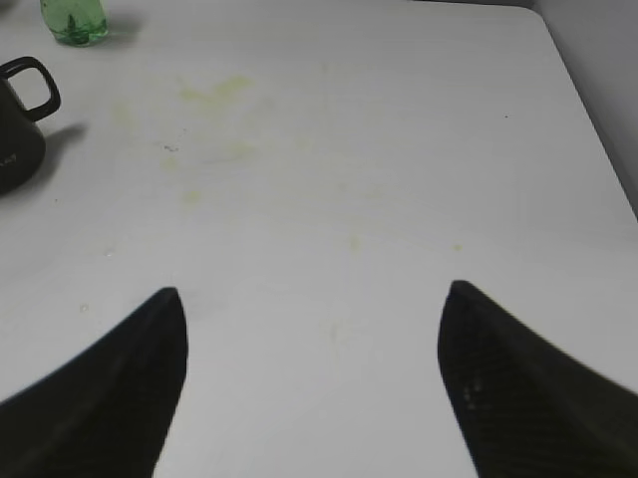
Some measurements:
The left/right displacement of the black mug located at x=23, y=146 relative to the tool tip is 22.7 cm left.
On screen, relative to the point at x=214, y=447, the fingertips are higher.
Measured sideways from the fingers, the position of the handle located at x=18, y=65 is 22.7 cm left.
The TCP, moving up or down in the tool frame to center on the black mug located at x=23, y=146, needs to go 3.5 cm down.
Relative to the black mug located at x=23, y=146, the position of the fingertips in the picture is lower.
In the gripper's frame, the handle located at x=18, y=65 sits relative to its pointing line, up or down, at 2.5 cm up.
